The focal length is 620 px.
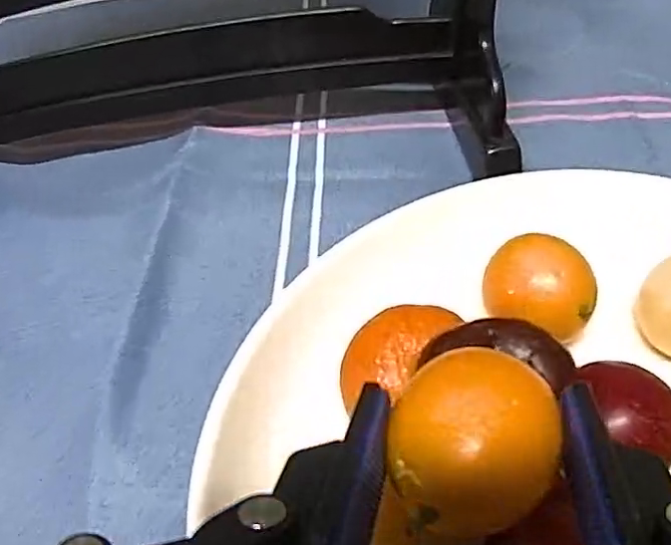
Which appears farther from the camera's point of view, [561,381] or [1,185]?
[1,185]

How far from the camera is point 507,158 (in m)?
0.26

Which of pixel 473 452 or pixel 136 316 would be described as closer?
pixel 473 452

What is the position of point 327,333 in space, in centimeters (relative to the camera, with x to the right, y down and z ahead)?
(-0.3, 1.9, 19.2)

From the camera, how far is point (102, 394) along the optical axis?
20.1 centimetres

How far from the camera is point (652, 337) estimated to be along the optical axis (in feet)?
0.61

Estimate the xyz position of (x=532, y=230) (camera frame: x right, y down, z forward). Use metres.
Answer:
(0.073, -0.015, 0.217)

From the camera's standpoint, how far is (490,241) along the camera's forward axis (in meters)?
0.21

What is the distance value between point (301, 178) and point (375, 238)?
8.9 centimetres

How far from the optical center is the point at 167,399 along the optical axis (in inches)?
7.87

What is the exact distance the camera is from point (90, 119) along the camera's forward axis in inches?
11.54

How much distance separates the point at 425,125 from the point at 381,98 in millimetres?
37

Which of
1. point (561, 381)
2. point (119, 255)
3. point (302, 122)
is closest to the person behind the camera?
point (561, 381)

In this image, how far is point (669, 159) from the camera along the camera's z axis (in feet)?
0.84

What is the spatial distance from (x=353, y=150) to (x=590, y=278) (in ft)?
0.49

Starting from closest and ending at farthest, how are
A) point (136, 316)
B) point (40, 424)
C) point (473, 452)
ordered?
1. point (473, 452)
2. point (40, 424)
3. point (136, 316)

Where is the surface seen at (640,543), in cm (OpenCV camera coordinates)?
(3.9, 3.8, 6.9)

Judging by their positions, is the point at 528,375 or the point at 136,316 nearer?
the point at 528,375

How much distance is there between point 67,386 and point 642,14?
1.333 feet

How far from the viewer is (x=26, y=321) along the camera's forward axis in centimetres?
23.1

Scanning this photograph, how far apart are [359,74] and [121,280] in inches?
5.81

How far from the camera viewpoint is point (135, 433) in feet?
0.62

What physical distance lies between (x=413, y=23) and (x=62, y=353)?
0.697 feet
